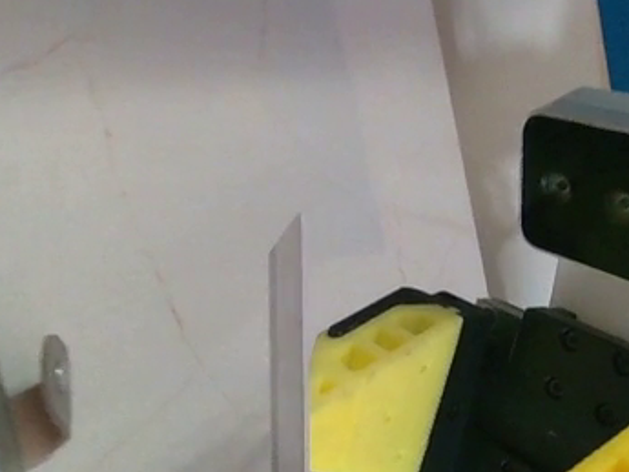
the surface at (423, 20) camera range - 60.8cm.
the surface at (363, 110) camera range - 47.6cm.
the surface at (137, 205) camera range - 27.2cm.
the surface at (46, 376) camera range - 21.8cm.
the surface at (70, 252) camera range - 23.9cm.
the surface at (515, 208) camera range - 72.0cm.
